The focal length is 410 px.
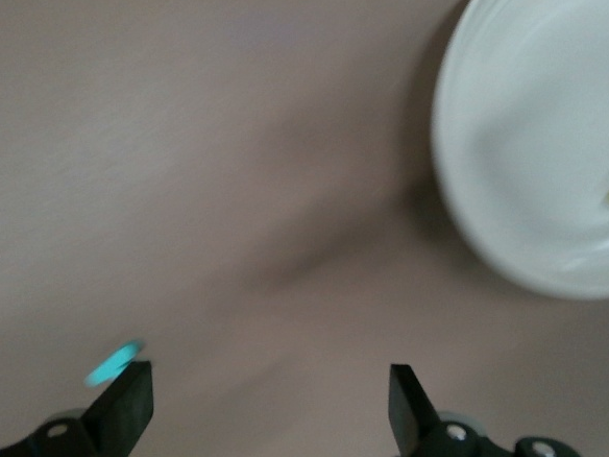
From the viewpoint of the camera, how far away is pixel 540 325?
0.26 meters

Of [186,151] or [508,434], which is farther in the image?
[508,434]

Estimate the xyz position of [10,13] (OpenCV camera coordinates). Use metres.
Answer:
(-0.150, -0.110, 0.202)

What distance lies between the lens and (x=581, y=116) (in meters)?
0.22

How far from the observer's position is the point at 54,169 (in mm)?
224

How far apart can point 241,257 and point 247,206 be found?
31 millimetres

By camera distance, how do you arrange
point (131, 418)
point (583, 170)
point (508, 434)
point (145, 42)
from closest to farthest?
point (131, 418) < point (145, 42) < point (583, 170) < point (508, 434)

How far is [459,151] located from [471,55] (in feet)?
0.16

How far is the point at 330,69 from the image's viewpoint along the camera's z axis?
21.5 centimetres

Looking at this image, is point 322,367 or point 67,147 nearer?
point 67,147

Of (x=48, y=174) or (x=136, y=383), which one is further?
(x=48, y=174)

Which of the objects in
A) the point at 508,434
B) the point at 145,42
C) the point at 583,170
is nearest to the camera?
the point at 145,42

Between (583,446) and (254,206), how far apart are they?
288 millimetres

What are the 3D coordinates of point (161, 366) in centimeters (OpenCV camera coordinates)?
(-9.2, 8.9, 25.8)

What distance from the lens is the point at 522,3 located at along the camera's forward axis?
204mm

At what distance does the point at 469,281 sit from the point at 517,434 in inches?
4.98

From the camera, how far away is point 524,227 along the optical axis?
0.769 feet

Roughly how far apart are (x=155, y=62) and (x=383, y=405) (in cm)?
25.3

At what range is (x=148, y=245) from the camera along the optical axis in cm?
23.7

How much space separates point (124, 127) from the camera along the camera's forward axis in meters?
0.22

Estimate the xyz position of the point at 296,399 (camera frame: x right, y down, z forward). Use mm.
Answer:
(-5, 114, 269)

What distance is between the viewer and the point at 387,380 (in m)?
0.27

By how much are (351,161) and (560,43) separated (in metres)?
0.12
